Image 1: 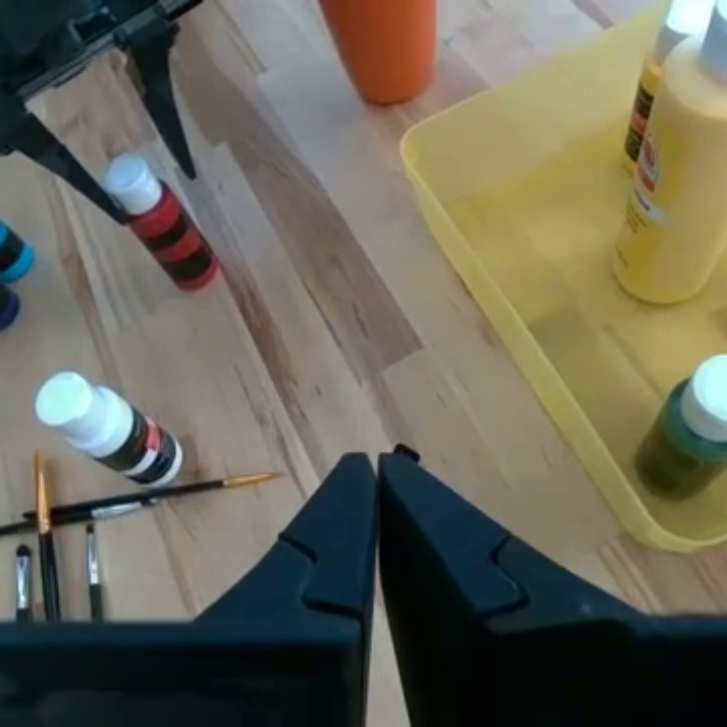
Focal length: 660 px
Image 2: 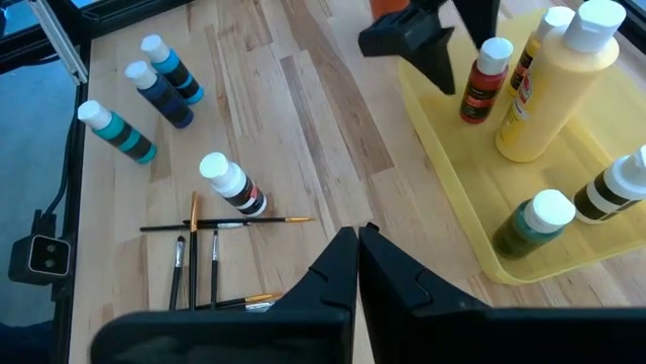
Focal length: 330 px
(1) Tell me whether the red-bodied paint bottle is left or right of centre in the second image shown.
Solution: right
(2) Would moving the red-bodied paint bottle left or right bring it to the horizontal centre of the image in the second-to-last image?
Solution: right
